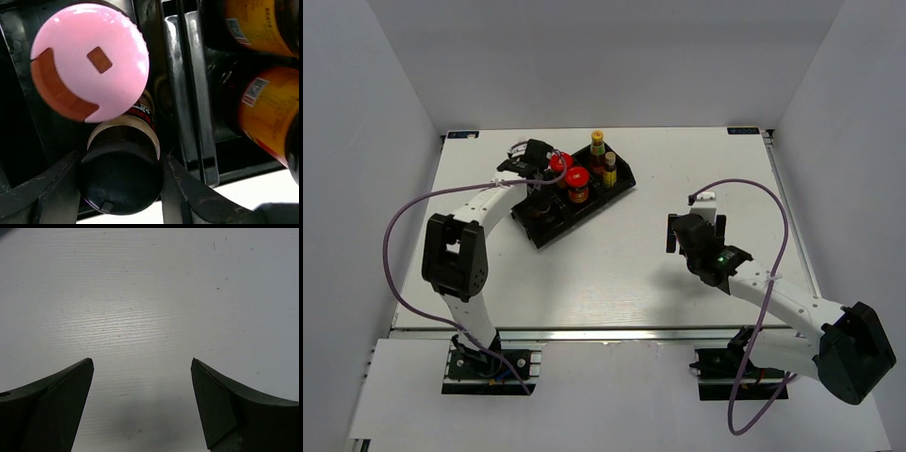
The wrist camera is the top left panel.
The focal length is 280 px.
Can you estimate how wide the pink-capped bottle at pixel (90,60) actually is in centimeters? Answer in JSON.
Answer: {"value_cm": 5}
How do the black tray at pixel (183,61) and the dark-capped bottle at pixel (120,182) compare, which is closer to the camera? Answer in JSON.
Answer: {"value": "dark-capped bottle"}
